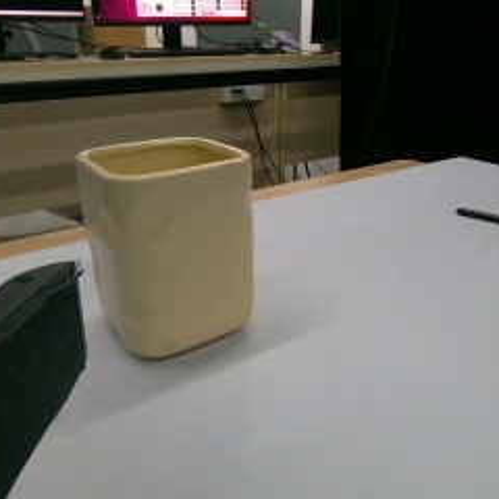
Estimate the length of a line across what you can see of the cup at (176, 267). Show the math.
Actual span ≈ 13.0 cm
Edge pixels: (160, 141), (187, 347)
Span in pixels = √((187 − 160)² + (347 − 141)²) = 208 px
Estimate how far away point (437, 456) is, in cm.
19.7
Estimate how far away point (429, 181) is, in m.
0.578
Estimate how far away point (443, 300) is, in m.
0.315
